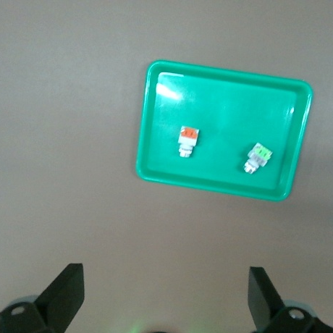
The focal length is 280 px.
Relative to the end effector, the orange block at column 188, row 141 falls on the right.
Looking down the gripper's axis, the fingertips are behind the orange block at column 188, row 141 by 43 centimeters.
